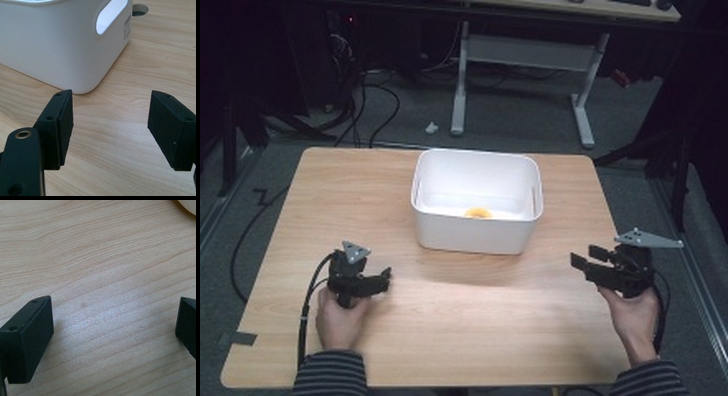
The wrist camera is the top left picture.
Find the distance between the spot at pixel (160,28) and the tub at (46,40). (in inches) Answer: Somewhere around 9.4 inches.
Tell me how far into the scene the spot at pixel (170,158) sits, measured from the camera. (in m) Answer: 0.083 meters.
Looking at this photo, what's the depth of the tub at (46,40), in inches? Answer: Its depth is about 7.3 inches.
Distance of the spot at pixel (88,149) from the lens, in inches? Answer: Maybe 8.8 inches.
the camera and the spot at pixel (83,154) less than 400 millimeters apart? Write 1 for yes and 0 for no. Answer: 1
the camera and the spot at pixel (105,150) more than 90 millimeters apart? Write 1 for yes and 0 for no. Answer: 1
